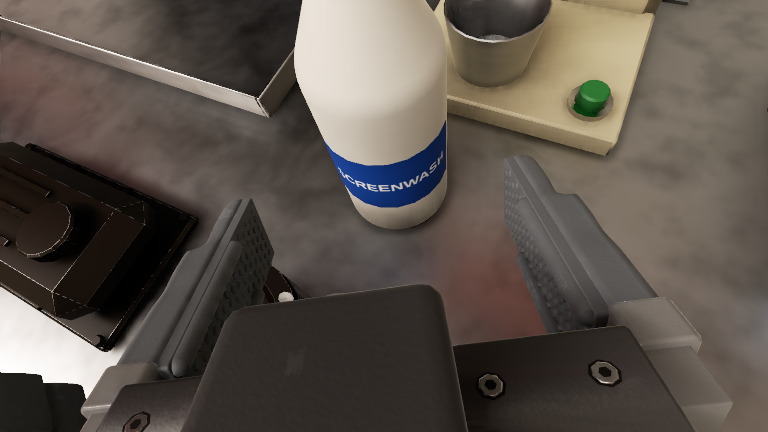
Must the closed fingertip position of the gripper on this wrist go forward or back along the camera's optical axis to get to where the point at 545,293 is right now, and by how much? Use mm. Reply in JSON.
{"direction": "back", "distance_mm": 40}

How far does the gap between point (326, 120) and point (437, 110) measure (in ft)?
0.176

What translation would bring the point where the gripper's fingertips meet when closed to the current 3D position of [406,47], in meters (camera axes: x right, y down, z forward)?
(0.010, -0.064, 0.002)

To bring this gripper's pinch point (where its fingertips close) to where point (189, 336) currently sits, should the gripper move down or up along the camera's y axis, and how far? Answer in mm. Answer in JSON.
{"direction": "down", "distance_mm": 33}

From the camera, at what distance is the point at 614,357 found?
0.214 feet

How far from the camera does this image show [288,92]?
36.3 cm

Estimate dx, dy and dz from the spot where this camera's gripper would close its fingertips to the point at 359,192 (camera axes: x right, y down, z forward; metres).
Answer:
(-0.014, -0.011, 0.089)

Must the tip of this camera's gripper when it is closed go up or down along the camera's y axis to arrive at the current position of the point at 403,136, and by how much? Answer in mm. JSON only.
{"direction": "up", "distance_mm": 35}

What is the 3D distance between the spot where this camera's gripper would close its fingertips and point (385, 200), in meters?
0.088

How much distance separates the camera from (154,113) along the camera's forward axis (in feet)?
1.232

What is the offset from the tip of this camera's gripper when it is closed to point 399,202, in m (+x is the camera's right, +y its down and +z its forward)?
(0.011, -0.005, 0.090)

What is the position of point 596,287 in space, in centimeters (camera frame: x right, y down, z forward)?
(4.7, 1.6, 9.0)

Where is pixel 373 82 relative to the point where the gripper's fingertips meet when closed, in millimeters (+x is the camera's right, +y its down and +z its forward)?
(-3, -51, 5)

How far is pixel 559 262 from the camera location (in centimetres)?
9.9

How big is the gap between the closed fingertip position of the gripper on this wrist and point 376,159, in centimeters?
5.3

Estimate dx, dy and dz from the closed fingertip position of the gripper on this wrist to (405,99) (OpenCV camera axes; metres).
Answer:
(0.010, -0.047, 0.013)

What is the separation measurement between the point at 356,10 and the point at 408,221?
0.153m

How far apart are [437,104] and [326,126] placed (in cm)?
5.4

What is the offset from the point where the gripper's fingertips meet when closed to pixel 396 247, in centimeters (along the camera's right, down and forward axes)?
(1.0, 2.5, 12.7)

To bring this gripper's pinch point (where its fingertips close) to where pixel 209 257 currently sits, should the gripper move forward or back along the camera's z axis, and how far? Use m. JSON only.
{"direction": "back", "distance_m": 0.034}
